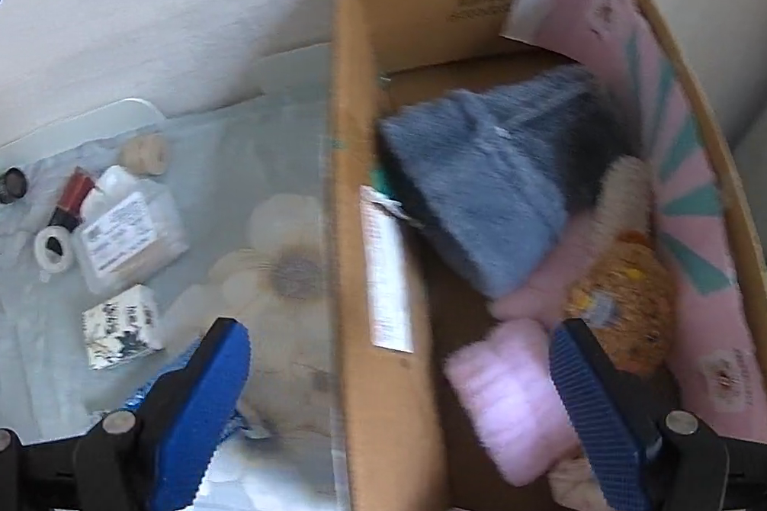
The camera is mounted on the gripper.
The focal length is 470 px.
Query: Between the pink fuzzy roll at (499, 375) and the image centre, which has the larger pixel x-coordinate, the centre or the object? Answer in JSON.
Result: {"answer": "the object"}
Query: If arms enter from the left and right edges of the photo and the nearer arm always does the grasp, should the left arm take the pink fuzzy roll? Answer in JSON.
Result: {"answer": "no"}
